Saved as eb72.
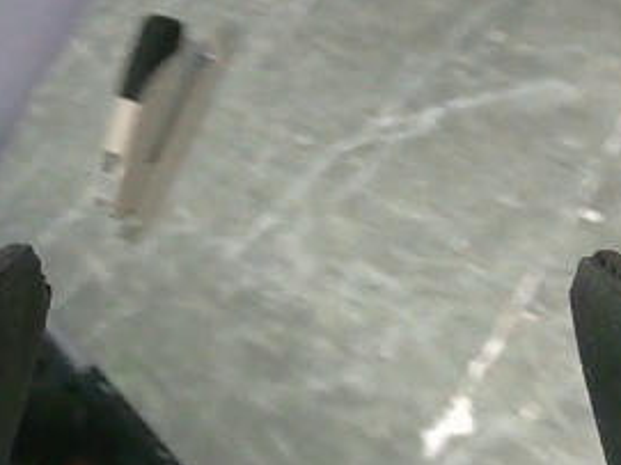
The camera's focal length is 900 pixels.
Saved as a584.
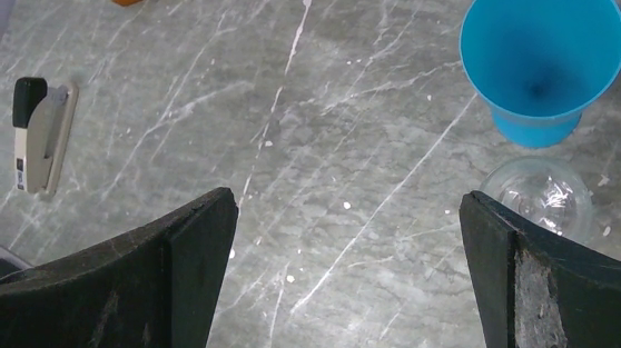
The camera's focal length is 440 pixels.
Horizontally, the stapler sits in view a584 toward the left.
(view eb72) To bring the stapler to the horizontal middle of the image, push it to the right.
